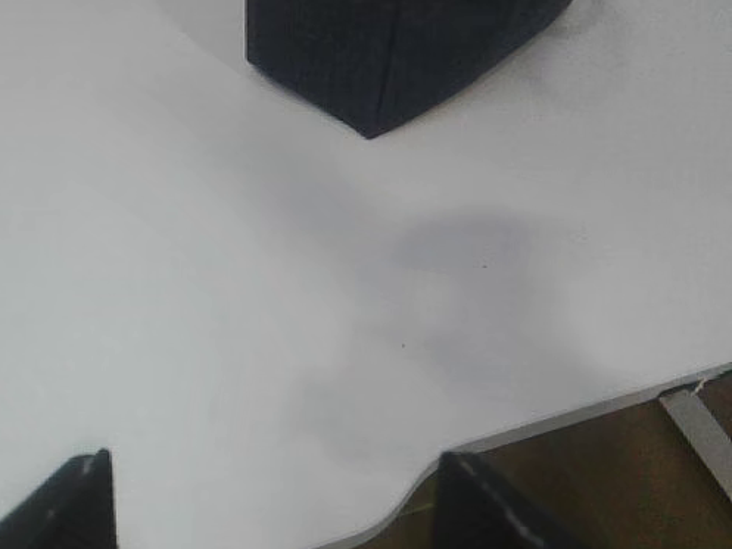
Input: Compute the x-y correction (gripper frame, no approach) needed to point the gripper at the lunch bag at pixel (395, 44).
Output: Right by 7.5 centimeters / up by 6.7 centimeters.
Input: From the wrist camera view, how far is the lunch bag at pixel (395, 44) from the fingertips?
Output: Roughly 37.4 centimeters.
